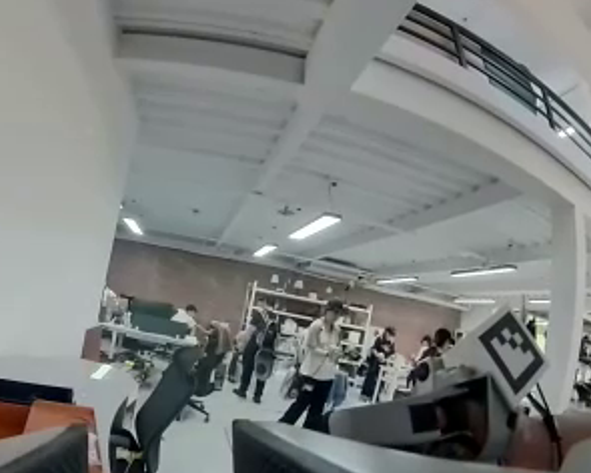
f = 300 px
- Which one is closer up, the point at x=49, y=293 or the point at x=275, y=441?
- The point at x=275, y=441.
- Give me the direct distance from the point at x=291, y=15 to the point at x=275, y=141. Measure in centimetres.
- Around 123 centimeters.
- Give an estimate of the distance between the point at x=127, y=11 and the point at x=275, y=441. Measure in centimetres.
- Around 198 centimeters.
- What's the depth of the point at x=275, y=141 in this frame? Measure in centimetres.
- Around 266 centimeters.
